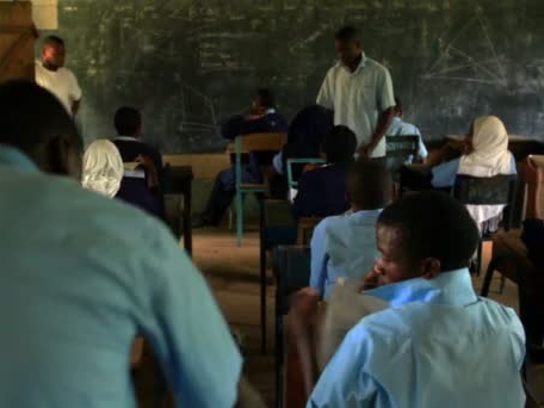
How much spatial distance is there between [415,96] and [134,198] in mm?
3903

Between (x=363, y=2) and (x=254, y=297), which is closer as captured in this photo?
(x=254, y=297)

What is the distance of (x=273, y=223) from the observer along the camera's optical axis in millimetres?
3574

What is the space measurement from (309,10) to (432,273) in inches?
219

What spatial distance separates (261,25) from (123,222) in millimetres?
6020

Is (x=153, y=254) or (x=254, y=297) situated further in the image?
(x=254, y=297)

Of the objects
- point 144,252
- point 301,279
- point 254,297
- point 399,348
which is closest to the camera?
point 144,252

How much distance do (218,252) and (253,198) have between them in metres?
1.42

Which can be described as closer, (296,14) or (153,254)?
(153,254)

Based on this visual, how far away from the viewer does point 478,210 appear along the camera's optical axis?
15.7 ft

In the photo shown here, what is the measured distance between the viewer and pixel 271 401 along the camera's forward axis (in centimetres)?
297

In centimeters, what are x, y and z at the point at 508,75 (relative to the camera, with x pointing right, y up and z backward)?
(226, 122, -683)

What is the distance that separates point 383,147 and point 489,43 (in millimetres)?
2486

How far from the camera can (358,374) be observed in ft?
4.07

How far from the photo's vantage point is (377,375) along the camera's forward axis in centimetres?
121

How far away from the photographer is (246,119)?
607 cm

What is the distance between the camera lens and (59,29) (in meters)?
6.29

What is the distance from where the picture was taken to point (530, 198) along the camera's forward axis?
13.8ft

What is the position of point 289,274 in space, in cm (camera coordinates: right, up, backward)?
(6, -27, -265)

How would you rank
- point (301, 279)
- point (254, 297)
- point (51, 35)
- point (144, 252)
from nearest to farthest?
point (144, 252) → point (301, 279) → point (254, 297) → point (51, 35)

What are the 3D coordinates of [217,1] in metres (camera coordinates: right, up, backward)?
(-0.50, 1.85, -6.44)

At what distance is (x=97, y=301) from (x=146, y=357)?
82 cm

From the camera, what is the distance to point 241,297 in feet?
14.3
